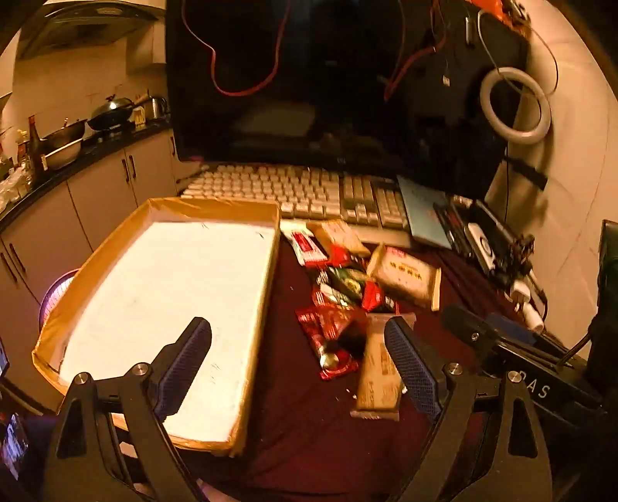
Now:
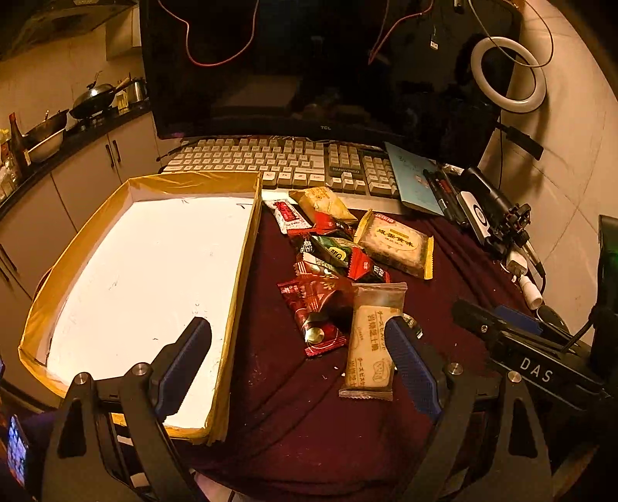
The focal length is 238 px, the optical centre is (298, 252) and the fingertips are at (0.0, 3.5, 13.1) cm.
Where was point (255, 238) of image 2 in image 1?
[274, 267]
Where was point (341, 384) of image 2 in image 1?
[352, 405]
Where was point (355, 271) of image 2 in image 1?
[368, 302]
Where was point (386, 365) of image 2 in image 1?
[395, 389]
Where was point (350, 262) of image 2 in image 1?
[363, 294]
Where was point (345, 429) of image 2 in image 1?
[355, 446]
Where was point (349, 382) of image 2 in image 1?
[360, 403]
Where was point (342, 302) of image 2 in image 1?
[356, 331]
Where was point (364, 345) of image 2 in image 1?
[375, 370]
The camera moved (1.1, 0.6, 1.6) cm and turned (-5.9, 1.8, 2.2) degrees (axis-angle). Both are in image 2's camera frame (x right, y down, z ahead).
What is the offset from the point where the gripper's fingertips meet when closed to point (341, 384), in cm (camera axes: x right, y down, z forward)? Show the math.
In image 1: (352, 405)
Lens distortion: too large to triangulate
Depth: about 15.8 cm
Right of the camera: about 3.3 cm
Down from the camera: about 10.0 cm
From the fingertips = (right, down, depth) - fingertips = (3.3, 10.0, 15.8) - (0.0, 3.5, 13.1) = (3.3, 6.5, 2.7) cm
Would the fingertips close on that exact spot? no
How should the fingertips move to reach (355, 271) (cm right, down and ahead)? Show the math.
In image 1: (368, 302)
Lens distortion: small
Corrected for the turn = (368, 302) rotated by (5.9, -1.8, -2.2) degrees = (360, 274)
Parallax in x = 360 - 355 = 5 px, too small to triangulate
Depth: about 20.8 cm
Right of the camera = (x - centre x) * depth / focal length = (355 - 298) * 20.8 / 238 = 5.0 cm
Down from the camera = (y - centre y) * depth / focal length = (271 - 252) * 20.8 / 238 = 1.7 cm
From the fingertips = (right, down, depth) - fingertips = (5.0, 1.7, 20.8) - (0.0, 3.5, 13.1) = (5.0, -1.8, 7.7) cm
Would the fingertips close on that exact spot? no
